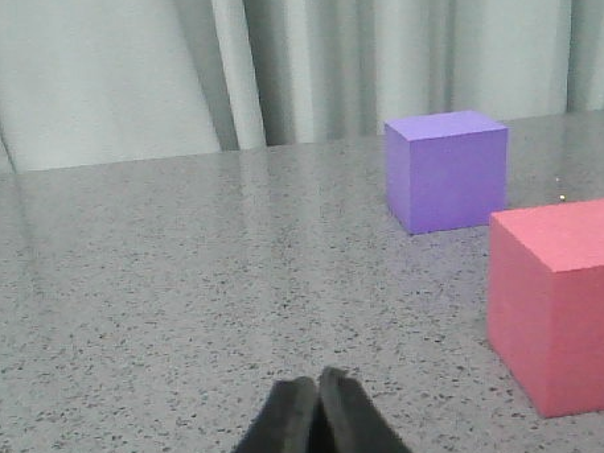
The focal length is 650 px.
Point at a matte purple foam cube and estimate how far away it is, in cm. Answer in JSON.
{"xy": [447, 159], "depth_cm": 38.3}
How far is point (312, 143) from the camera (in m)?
0.635
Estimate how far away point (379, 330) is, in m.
0.300
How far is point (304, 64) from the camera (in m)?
0.619
